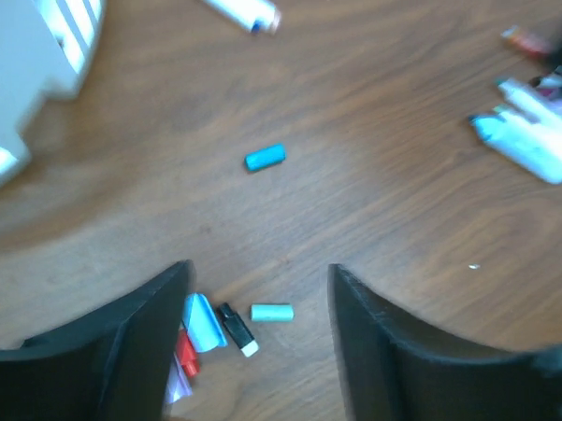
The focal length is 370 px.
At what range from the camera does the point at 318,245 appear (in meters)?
0.288

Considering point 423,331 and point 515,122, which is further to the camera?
point 515,122

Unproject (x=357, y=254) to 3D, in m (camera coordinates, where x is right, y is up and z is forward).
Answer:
(0.061, -0.035, 0.292)

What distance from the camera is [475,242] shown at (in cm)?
31.2

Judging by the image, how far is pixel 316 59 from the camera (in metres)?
0.311

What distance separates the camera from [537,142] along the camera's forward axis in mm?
325

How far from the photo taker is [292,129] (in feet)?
0.979

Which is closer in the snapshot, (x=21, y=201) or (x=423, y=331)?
(x=423, y=331)

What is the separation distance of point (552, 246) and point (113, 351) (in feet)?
1.223

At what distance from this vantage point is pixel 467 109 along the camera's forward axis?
0.330 meters

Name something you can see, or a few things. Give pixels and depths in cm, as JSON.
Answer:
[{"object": "tabletop", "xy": [396, 245], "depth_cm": 29.9}]

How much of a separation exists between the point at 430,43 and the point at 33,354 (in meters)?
0.372

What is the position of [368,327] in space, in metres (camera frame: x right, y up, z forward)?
(0.021, -0.028, 0.088)

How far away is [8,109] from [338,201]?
0.225 meters

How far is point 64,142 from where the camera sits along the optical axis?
26.6 centimetres

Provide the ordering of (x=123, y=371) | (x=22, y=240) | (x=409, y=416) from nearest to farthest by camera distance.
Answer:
(x=409, y=416)
(x=123, y=371)
(x=22, y=240)

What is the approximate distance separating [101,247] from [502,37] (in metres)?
0.403

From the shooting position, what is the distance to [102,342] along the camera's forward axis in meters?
0.074
